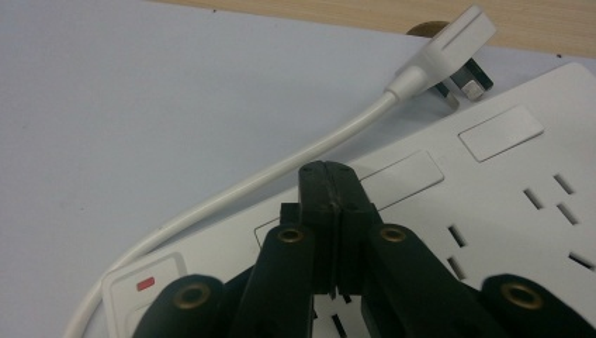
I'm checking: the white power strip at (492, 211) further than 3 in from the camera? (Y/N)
Y
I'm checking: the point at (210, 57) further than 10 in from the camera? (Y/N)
N
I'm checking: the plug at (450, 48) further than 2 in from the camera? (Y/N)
Y
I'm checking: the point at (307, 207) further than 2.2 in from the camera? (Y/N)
Y
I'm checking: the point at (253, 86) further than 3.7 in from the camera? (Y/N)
Y
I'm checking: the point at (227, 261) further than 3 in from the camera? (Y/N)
Y
